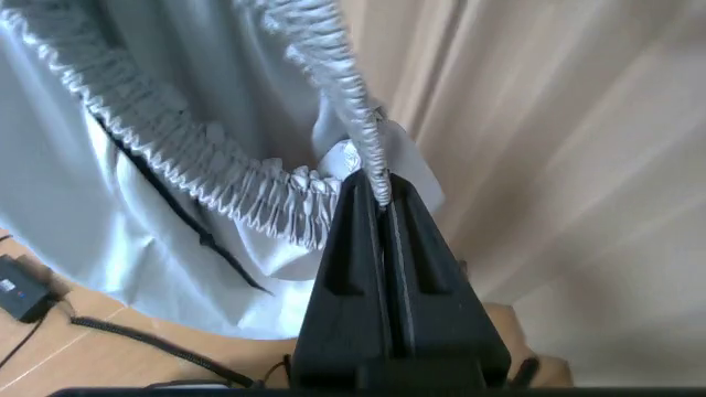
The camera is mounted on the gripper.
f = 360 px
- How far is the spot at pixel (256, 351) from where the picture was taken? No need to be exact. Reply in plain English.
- Relative to the camera, the spot at pixel (256, 351) sits at a depth of 97 cm.
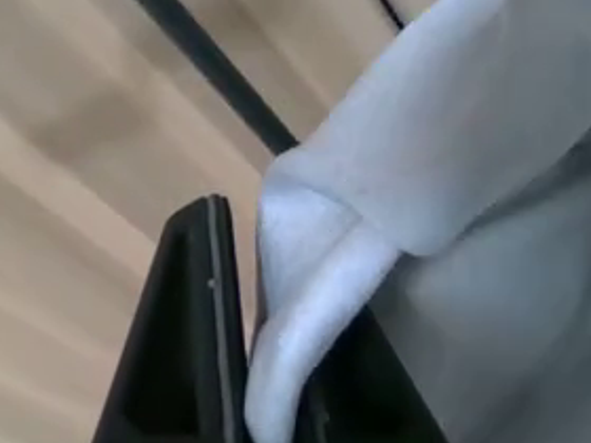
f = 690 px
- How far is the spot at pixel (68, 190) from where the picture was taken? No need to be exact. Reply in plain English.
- Relative to the camera, the spot at pixel (68, 190) sits at a depth of 79 cm.
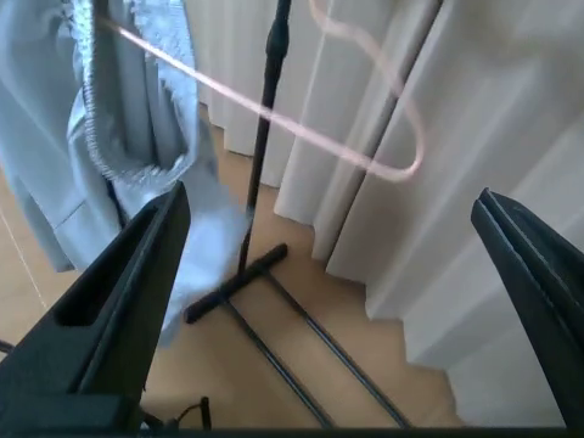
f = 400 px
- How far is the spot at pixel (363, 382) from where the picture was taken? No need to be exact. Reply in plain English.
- Relative to the camera, the spot at pixel (363, 382) sits at a depth of 109 cm.
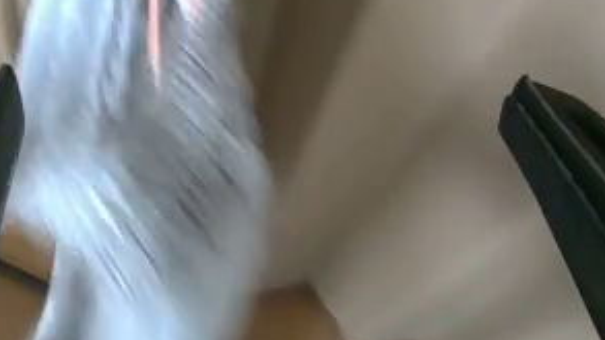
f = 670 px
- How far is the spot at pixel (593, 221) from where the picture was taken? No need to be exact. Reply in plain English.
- Relative to the camera, the spot at pixel (593, 221) sits at a depth of 13 cm.
